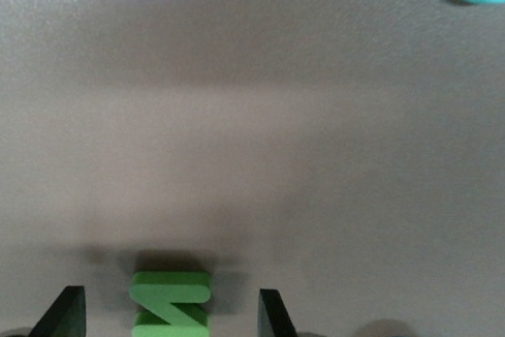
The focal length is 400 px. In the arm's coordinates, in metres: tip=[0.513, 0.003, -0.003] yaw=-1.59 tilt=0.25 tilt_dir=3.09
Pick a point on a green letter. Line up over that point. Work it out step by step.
Green letter: at (171, 305)
Going straight down, the gripper lands at: (171, 316)
Error right in the image ~ 0.001 m
Error up in the image ~ 0.007 m
Image right, in the arm's axes = (cos(yaw), sin(yaw)) = (cos(-1.59), sin(-1.59)) = (-0.019, -1.000)
Image up, in the arm's axes = (-sin(yaw), cos(yaw)) = (1.000, -0.019)
Move = error right * image right + error up * image up = 0.001 * (-0.019, -1.000) + 0.007 * (1.000, -0.019) = (0.007, -0.001) m
Target = tip + move = (0.513, 0.003) + (0.007, -0.001) = (0.520, 0.002) m
Length of the move = sqrt(0.007**2 + (-0.001)**2) = 0.007 m
Lined up before moving (within 0.02 m)? 0.007 < 0.02, so yes
